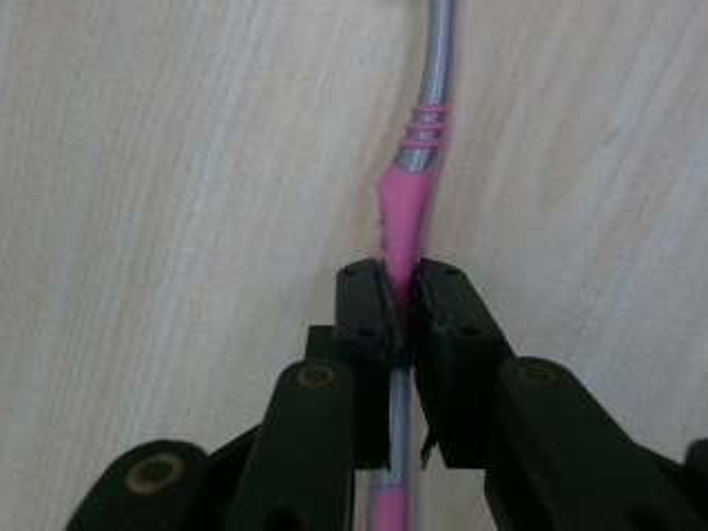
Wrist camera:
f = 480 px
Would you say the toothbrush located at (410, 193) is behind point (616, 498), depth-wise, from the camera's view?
Yes.

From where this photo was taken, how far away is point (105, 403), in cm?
Approximately 11.7 centimetres.

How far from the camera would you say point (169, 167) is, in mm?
Estimated at 108 millimetres.

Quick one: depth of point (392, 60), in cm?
I'd estimate 10.3 centimetres.

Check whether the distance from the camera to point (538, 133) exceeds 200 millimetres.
No.

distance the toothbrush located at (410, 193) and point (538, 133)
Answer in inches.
I get 1.3 inches.

